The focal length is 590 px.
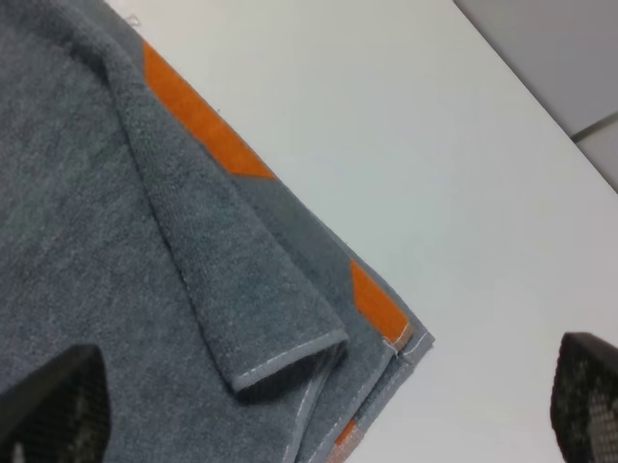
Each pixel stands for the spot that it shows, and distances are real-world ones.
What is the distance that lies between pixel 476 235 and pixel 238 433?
0.18 metres

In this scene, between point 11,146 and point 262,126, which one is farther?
point 262,126

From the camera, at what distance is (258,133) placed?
1.035 ft

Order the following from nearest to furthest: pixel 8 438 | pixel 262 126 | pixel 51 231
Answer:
pixel 8 438, pixel 51 231, pixel 262 126

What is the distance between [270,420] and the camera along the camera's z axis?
0.28 m

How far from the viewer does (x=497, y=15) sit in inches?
14.53

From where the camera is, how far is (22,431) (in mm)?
80

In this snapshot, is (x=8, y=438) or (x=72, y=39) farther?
(x=72, y=39)

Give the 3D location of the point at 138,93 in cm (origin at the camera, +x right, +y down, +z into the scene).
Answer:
(-7.9, -6.3, 27.0)

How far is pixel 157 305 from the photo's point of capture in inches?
10.71

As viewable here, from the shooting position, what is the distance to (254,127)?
31.5cm

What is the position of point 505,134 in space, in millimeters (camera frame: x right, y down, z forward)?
(122, -62, 374)

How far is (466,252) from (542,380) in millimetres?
85

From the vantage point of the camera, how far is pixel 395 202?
1.100 feet

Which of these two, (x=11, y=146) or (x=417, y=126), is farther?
(x=417, y=126)

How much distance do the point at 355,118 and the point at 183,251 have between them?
0.439 ft

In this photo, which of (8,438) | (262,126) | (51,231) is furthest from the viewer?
(262,126)

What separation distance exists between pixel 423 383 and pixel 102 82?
0.735 feet

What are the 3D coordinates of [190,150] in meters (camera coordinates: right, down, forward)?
(-0.056, -0.038, 0.275)

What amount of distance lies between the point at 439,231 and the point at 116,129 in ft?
0.60

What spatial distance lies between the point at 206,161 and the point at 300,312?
84mm

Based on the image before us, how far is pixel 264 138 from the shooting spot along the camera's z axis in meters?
0.32

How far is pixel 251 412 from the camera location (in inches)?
10.81
